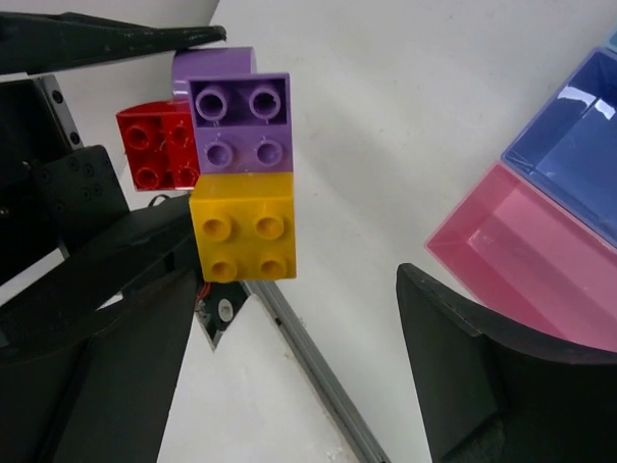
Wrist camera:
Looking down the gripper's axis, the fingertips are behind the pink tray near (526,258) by 8.5 cm.
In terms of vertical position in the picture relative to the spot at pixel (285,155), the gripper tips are further down.
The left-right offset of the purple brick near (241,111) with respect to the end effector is 1.7 cm to the left.
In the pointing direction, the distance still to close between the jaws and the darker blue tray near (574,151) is 12.9 cm.
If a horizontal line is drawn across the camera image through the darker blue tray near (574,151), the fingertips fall below it.
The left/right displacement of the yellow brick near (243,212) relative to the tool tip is 1.5 cm to the left.
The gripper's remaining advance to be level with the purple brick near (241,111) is 3.0 cm.
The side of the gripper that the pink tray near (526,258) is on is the right.
